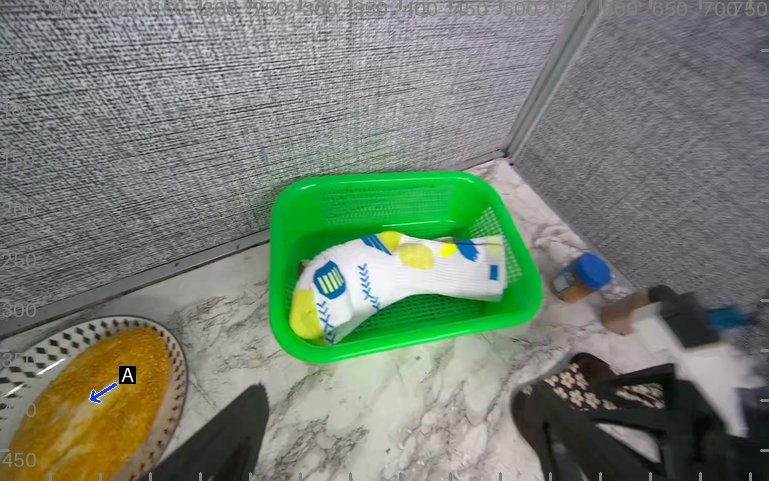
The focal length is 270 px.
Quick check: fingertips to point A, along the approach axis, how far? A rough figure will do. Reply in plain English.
Along where the gripper points, the separation between its tips and point A is 4 inches.
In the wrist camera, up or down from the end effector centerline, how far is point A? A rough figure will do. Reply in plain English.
Seen from the wrist camera, point A sits off the gripper axis vertically, at 6 inches down.
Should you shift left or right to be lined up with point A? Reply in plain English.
To bring the tool in line with point A, nudge it left.
